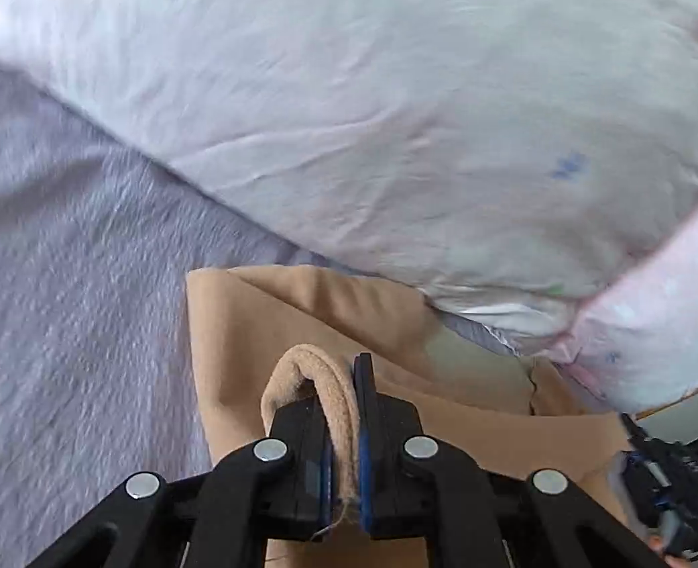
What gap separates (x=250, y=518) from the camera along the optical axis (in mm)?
59

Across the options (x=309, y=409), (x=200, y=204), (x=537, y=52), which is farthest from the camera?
(x=200, y=204)

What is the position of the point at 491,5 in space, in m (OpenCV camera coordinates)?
(0.050, -0.097, 0.115)

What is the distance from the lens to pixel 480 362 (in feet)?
0.97

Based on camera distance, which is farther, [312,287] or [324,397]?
[312,287]

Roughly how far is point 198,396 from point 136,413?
25 millimetres

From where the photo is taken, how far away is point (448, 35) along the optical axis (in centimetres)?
12.2

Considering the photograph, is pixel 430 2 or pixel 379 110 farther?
pixel 379 110

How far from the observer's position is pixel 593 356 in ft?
1.35

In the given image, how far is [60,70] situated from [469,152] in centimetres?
17.0

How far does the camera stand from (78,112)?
0.14 metres

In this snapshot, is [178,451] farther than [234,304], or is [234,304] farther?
[234,304]

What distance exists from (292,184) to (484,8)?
102 millimetres

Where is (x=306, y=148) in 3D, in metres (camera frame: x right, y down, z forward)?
(-0.016, -0.051, 0.150)

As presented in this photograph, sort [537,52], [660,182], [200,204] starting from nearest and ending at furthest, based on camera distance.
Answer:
[537,52]
[200,204]
[660,182]

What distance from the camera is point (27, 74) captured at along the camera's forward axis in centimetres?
11.7

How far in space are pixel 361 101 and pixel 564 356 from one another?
0.38 metres

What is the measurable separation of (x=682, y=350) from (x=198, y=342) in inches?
21.18

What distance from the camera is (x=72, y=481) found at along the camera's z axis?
0.324 ft

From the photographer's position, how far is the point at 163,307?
15.1 centimetres

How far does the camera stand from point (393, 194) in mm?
173

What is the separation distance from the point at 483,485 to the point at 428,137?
0.13 metres

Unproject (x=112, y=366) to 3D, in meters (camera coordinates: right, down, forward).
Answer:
(-0.083, 0.030, 0.127)
